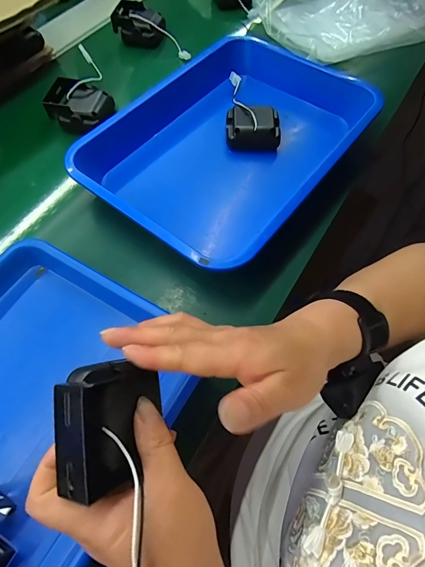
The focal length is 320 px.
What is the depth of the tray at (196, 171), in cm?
41.9
